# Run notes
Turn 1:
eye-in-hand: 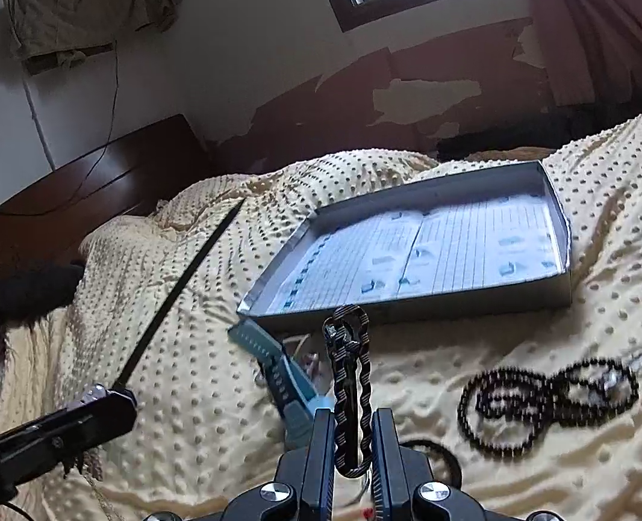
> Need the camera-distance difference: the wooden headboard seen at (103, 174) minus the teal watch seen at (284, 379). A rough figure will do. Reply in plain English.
How much farther the wooden headboard seen at (103, 174) is than the teal watch seen at (284, 379) from the camera: 102 cm.
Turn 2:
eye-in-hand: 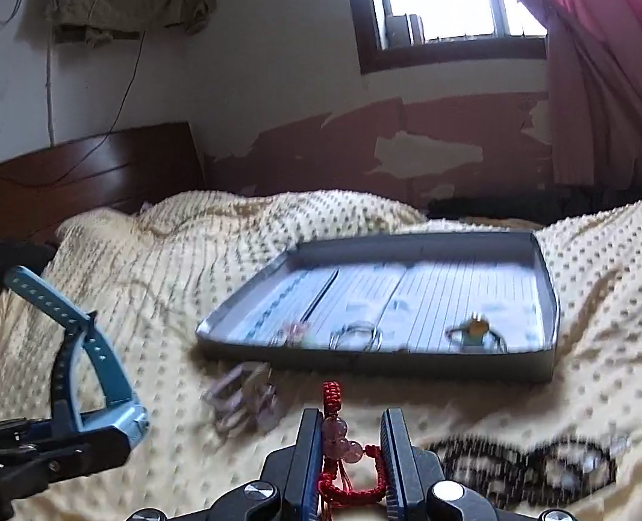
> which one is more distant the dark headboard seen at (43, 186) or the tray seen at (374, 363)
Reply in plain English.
Comparing how far the dark headboard seen at (43, 186) and the tray seen at (374, 363) are from the camera, the farther is the dark headboard.
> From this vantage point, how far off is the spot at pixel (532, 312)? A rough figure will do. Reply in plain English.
The distance from the camera to the spot at pixel (532, 312) is 31 cm.
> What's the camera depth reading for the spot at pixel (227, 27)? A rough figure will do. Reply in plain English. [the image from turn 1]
The scene depth at the spot at pixel (227, 27) is 132 cm.
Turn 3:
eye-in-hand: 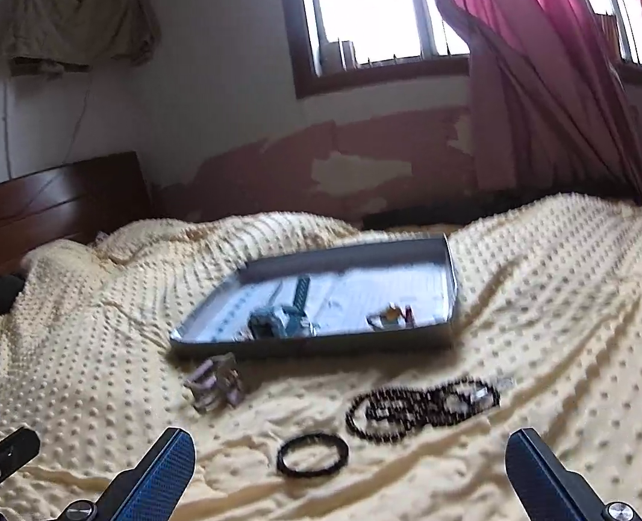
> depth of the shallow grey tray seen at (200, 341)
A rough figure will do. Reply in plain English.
The distance from the camera to the shallow grey tray seen at (200, 341) is 41 cm.
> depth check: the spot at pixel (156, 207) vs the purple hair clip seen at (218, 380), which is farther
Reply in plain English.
Of the spot at pixel (156, 207) and the purple hair clip seen at (218, 380), the one farther from the camera is the spot at pixel (156, 207).
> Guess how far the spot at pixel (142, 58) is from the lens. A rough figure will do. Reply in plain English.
The camera's distance to the spot at pixel (142, 58) comes out to 150 cm.
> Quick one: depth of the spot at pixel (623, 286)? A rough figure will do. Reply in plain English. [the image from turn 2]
The camera is separated from the spot at pixel (623, 286) by 29 cm.
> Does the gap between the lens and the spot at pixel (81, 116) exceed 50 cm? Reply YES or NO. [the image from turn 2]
YES
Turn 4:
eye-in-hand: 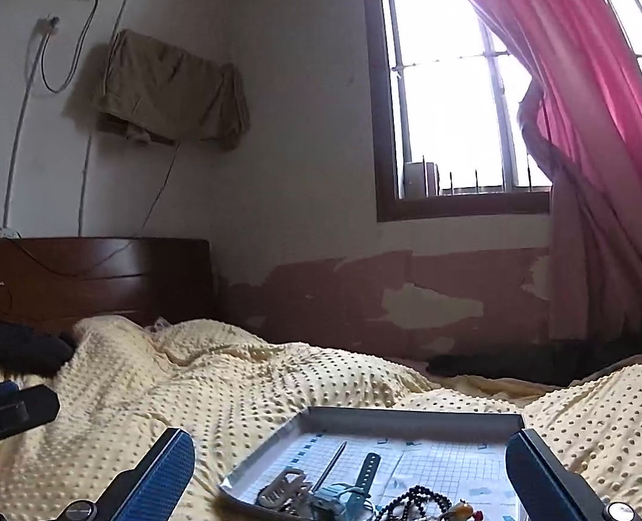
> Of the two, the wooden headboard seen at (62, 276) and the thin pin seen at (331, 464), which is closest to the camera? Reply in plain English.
Between the wooden headboard seen at (62, 276) and the thin pin seen at (331, 464), the one that comes first in depth is the thin pin.
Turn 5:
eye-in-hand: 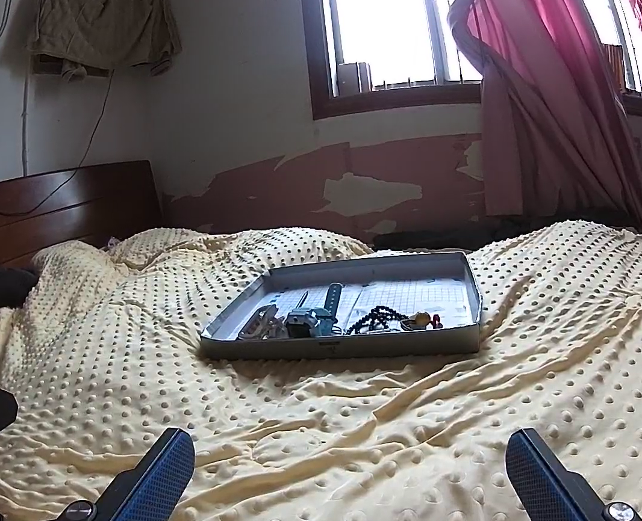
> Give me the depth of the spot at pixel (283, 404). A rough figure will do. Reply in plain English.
The camera is separated from the spot at pixel (283, 404) by 32 cm.
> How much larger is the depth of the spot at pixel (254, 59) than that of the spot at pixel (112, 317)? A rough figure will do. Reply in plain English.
The difference in camera distance, the spot at pixel (254, 59) minus the spot at pixel (112, 317), is 91 cm.
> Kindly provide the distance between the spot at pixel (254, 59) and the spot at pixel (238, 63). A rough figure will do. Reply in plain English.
The straight-line distance between the spot at pixel (254, 59) and the spot at pixel (238, 63) is 8 cm.
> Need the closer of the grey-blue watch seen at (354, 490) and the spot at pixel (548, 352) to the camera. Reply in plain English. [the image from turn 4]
Of the grey-blue watch seen at (354, 490) and the spot at pixel (548, 352), nearest the camera position is the grey-blue watch seen at (354, 490).
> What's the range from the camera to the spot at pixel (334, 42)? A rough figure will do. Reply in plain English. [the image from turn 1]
The photo places the spot at pixel (334, 42) at a depth of 118 cm.
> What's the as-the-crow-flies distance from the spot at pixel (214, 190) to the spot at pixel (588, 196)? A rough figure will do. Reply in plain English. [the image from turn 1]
The spot at pixel (588, 196) lies at a distance from the spot at pixel (214, 190) of about 92 cm.
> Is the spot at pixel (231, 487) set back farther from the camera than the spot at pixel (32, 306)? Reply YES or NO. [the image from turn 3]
NO
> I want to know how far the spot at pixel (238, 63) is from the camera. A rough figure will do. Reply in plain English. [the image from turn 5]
Relative to the camera, the spot at pixel (238, 63) sits at a depth of 146 cm.
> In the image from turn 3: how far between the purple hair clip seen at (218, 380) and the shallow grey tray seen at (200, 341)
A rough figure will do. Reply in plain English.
The purple hair clip seen at (218, 380) and the shallow grey tray seen at (200, 341) are 9 cm apart.
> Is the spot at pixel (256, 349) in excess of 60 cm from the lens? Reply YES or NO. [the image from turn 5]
NO
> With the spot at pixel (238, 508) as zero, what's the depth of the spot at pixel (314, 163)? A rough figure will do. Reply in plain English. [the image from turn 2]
Compared with the spot at pixel (238, 508), the spot at pixel (314, 163) is farther from the lens by 136 cm.
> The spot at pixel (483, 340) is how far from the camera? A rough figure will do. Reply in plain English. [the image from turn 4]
The range from the camera to the spot at pixel (483, 340) is 116 cm.
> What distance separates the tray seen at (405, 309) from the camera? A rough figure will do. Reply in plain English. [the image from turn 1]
The scene depth at the tray seen at (405, 309) is 30 cm.
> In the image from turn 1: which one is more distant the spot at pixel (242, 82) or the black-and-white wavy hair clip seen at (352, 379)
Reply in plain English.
Comparing the spot at pixel (242, 82) with the black-and-white wavy hair clip seen at (352, 379), the object at greater depth is the spot at pixel (242, 82).
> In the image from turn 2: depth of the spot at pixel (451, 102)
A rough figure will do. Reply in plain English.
The range from the camera to the spot at pixel (451, 102) is 109 cm.
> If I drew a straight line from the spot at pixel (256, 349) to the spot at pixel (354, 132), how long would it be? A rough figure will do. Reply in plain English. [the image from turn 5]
The segment joining the spot at pixel (256, 349) and the spot at pixel (354, 132) has a length of 113 cm.
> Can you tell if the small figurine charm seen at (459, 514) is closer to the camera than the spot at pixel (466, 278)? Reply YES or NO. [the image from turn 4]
YES
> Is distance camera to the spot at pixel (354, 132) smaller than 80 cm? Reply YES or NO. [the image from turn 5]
NO
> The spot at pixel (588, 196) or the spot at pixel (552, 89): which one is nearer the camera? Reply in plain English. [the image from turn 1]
Between the spot at pixel (588, 196) and the spot at pixel (552, 89), the one that comes first in depth is the spot at pixel (588, 196).
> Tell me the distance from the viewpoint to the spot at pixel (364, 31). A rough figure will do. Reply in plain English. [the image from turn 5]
From the lens, the spot at pixel (364, 31) is about 136 cm away.
